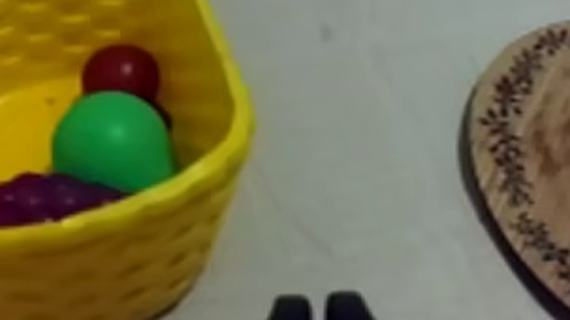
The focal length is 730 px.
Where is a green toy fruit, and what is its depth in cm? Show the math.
Pixel: (110, 147)
Opposite edges: (53, 142), (170, 142)
Apparent span = 170 - 53 = 117 px
Real span: about 6.2 cm
Distance = focal length * real span / apparent span = 730 * 6.2 / 117 = 38.7 cm
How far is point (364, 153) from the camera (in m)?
0.430
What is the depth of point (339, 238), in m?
0.390
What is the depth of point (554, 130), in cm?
40.9
